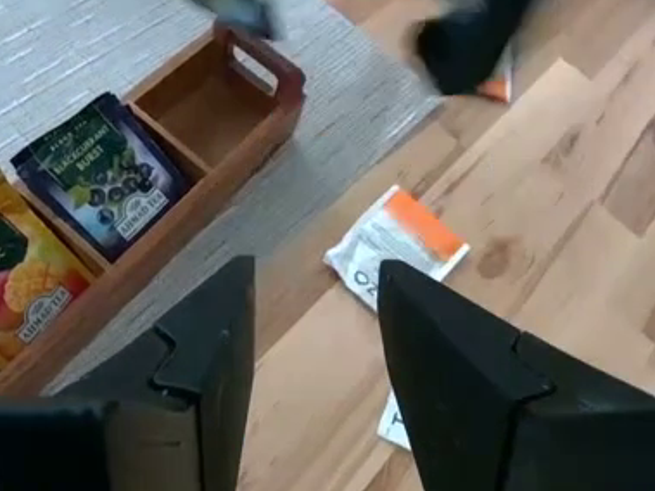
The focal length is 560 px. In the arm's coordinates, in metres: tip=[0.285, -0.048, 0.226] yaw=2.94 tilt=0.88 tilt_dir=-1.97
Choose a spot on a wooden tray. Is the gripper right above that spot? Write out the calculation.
Wooden tray: pixel (216, 106)
Spot straight below the gripper: (203, 426)
Offset right in the picture ~ -0.005 m, after correcting for the viewing angle (in raw pixels, the point is right of the landing spot)
Offset up in the picture ~ 0.203 m
Picture right, in the arm's axes = (cos(yaw), sin(yaw)) = (cos(2.94), sin(2.94)) = (-0.980, 0.200)
Picture up, in the arm's axes = (-sin(yaw), cos(yaw)) = (-0.200, -0.980)
Move = offset right * picture right + offset up * picture up = -0.005 * (-0.980, 0.200) + 0.203 * (-0.200, -0.980) = (-0.036, -0.200) m
Goal = tip + move = (0.285, -0.048) + (-0.036, -0.200) = (0.249, -0.248) m
Distance to move = sqrt((-0.036)**2 + (-0.200)**2) = 0.203 m
Lined up (within 0.02 m)? 0.203 >= 0.02, so no
